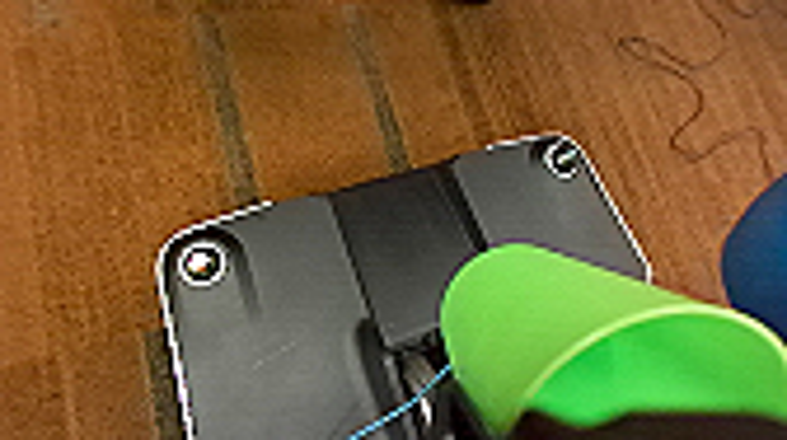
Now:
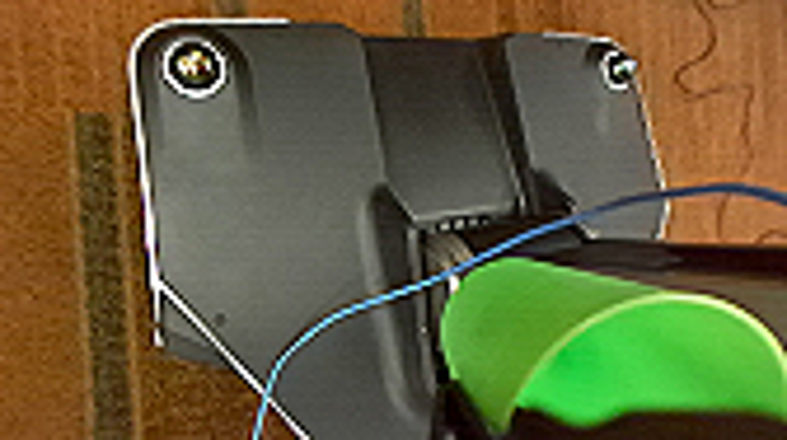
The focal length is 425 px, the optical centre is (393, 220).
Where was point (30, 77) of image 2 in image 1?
[108, 312]
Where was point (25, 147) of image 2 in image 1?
[110, 370]
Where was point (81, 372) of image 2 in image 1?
out of view
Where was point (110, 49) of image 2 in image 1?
hidden
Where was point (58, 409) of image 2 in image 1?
out of view
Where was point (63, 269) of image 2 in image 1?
out of view
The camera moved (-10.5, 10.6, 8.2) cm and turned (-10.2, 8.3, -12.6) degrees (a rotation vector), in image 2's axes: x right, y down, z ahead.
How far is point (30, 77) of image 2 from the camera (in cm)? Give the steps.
In image 1: (108, 312)
Lens distortion: small
Corrected for the turn = (108, 312) rotated by (10.2, -8.3, 12.6) degrees = (6, 164)
Parallax in y = 164 − 77 = 87 px
Pixels from centre = 164 − 220 = -56 px
Depth = (focal length × move down − pixels from centre × move ahead) ÷ parallax = (425 × 10.6 − (-56) × 8.2) ÷ 87 = (4505 − (-459.2)) ÷ 87 = 4964.2 ÷ 87 = 57.1 cm
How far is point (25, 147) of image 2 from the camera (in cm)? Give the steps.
In image 1: (110, 370)
Lens distortion: small
Corrected for the turn = (110, 370) rotated by (10.2, -8.3, 12.6) degrees = (3, 226)
Parallax in y = 226 − 147 = 79 px
Pixels from centre = 226 − 220 = 6 px
Depth = (focal length × move down − pixels from centre × move ahead) ÷ parallax = (425 × 10.6 − 6 × 8.2) ÷ 79 = (4505 − 49.2) ÷ 79 = 4455.8 ÷ 79 = 56.4 cm
